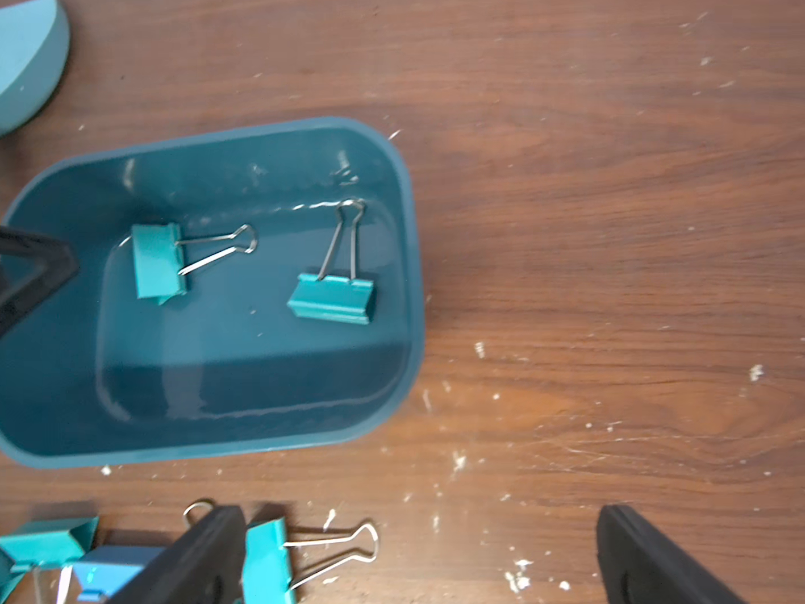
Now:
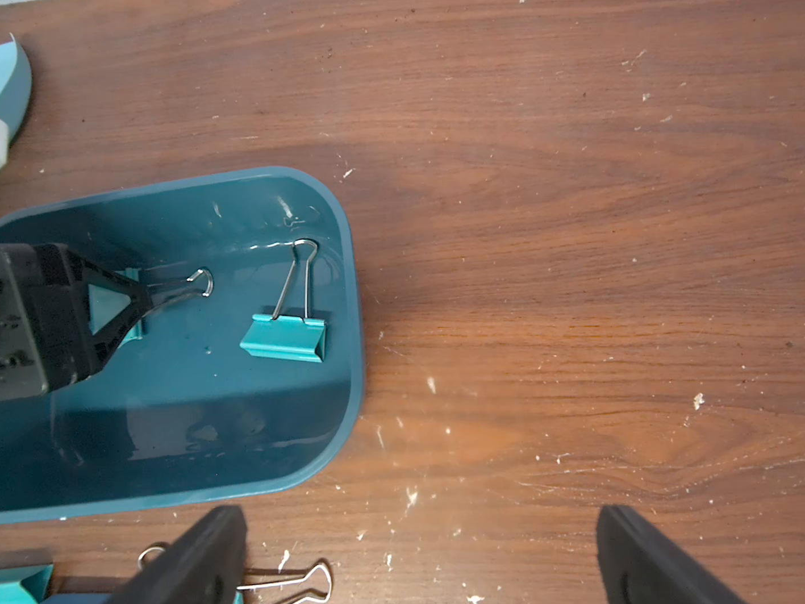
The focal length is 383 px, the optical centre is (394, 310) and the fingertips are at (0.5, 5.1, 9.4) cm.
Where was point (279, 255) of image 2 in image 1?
[324, 215]
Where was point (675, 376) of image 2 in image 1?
[732, 347]
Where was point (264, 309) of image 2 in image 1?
[309, 269]
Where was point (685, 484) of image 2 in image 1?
[741, 456]
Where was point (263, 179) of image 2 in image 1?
[320, 131]
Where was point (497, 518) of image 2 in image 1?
[546, 484]
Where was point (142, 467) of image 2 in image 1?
[189, 422]
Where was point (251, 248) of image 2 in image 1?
[296, 207]
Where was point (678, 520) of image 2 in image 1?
[733, 490]
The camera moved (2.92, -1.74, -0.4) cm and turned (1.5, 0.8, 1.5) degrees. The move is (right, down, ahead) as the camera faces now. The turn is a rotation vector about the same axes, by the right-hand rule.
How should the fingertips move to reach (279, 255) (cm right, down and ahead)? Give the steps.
Match in image 1: (324, 215)
Lens distortion: small
Corrected for the turn = (324, 215) rotated by (-1.5, -0.8, -1.5) degrees = (317, 227)
Shift in x = 317 - 279 = 38 px
Pixels from centre = 317 - 394 = -77 px
Depth = (focal length × move right - pixels from centre × move ahead) / shift = (383 × 2.92 - (-77) × (-0.4)) / 38 = (1118.36 - 30.8) / 38 = 1087.56 / 38 = 28.6 cm
Right of the camera ≈ -8.6 cm
Down from the camera ≈ -3.8 cm
Offset = (right, down, depth) - fingertips = (-8.6, -3.8, 28.6) - (0.5, 5.1, 9.4) = (-9.1, -8.9, 19.2) cm
Would the fingertips close on that exact spot? no
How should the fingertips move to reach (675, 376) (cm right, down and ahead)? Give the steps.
Match in image 1: (732, 347)
Lens distortion: small
Corrected for the turn = (732, 347) rotated by (-1.5, -0.8, -1.5) degrees = (724, 348)
Shift in x = 724 - 675 = 49 px
Pixels from centre = 724 - 394 = 330 px
Depth = (focal length × move right - pixels from centre × move ahead) / shift = (383 × 2.92 - 330 × (-0.4)) / 49 = (1118.36 - (-132)) / 49 = 1250.36 / 49 = 25.5 cm
Right of the camera ≈ 18.7 cm
Down from the camera ≈ 4.1 cm
Offset = (right, down, depth) - fingertips = (18.7, 4.1, 25.5) - (0.5, 5.1, 9.4) = (18.2, -1.0, 16.1) cm
Would the fingertips close on that exact spot? no
